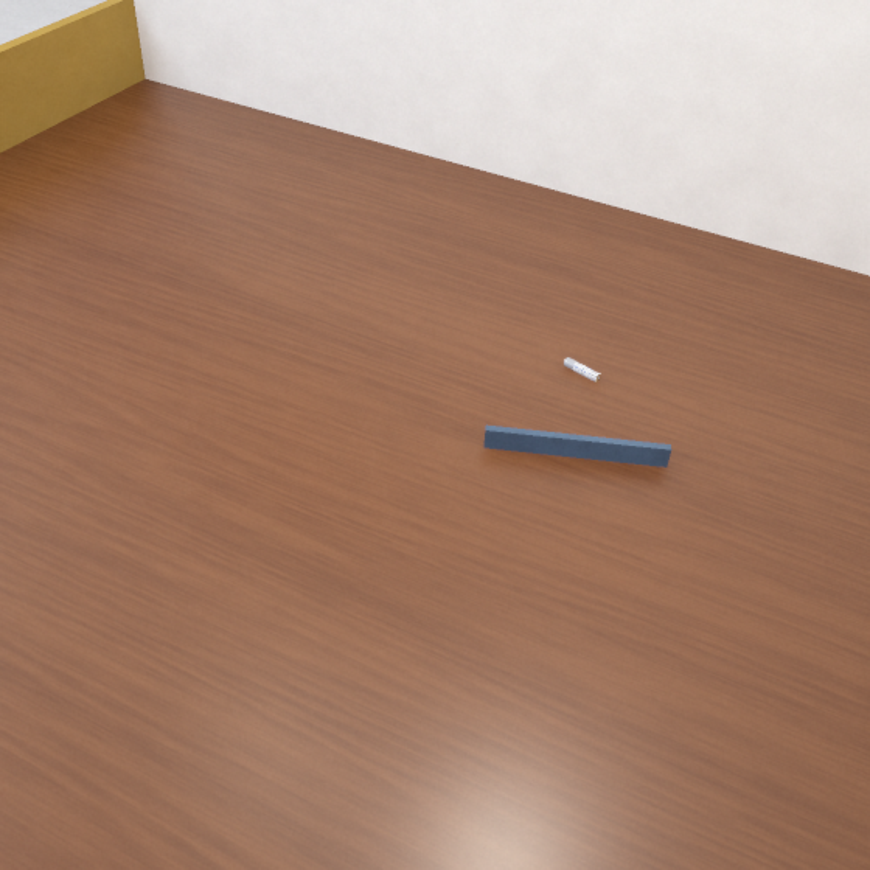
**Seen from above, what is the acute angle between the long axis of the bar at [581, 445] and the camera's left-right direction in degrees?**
7 degrees

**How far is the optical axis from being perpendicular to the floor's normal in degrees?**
41 degrees

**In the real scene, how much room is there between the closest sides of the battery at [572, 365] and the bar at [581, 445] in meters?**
0.118 m

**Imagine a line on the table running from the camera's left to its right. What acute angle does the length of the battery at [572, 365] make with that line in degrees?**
42 degrees

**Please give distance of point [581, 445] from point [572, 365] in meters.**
0.146 m

